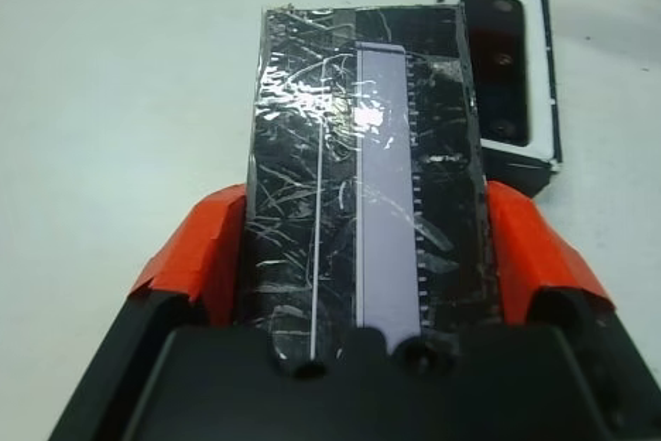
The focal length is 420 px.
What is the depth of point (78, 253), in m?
0.13
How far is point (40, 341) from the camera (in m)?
0.11
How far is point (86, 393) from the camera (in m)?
0.06
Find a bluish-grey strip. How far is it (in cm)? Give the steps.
Position in the image: (387, 195)
Opposite edges: (356, 197), (412, 196)
Size in pixels = √((412 − 356)² + (197 − 196)²) = 56 px
True size ≈ 1.4 cm
Distance = focal length × true size ÷ size in pixels = 420 × 1.4 ÷ 56 = 10.5 cm
